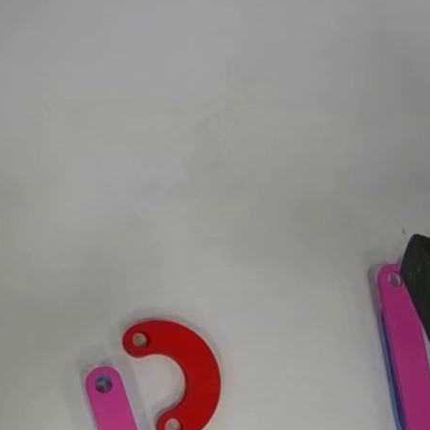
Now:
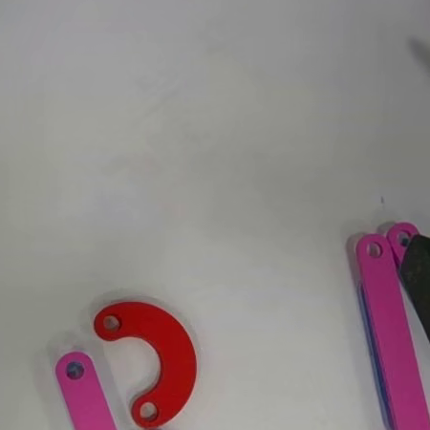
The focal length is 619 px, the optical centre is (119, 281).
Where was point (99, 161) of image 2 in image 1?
[133, 185]
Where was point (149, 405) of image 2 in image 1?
[174, 421]
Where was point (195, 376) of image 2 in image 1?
[219, 395]
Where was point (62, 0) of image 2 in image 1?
[102, 30]
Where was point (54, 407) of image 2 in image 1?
[82, 419]
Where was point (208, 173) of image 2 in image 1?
[237, 199]
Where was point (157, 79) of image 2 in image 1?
[190, 108]
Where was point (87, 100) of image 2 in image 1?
[123, 126]
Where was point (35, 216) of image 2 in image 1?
[70, 234]
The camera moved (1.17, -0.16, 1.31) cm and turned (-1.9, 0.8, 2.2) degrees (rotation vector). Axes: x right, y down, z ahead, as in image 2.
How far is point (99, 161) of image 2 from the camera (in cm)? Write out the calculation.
Same point in image 1: (133, 185)
Lens distortion: small
With the camera's turn undone = (133, 185) rotated by (1.9, -0.8, -2.2) degrees = (120, 164)
Parallax in x = 120 - 99 = 21 px
Pixels from centre = 120 - 119 = 1 px
Depth = (focal length × move right - pixels from centre × move ahead) / parallax = (619 × 1.17 - 1 × 1.31) / 21 = (724.23 - 1.31) / 21 = 722.92 / 21 = 34.4 cm
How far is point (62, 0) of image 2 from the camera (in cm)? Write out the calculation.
Same point in image 1: (102, 30)
Lens distortion: small
With the camera's turn undone = (102, 30) rotated by (1.9, -0.8, -2.2) degrees = (83, 7)
Parallax in x = 83 - 62 = 21 px
Pixels from centre = 83 - 119 = -36 px
Depth = (focal length × move right - pixels from centre × move ahead) / parallax = (619 × 1.17 - (-36) × 1.31) / 21 = (724.23 - (-47.16)) / 21 = 771.39 / 21 = 36.7 cm
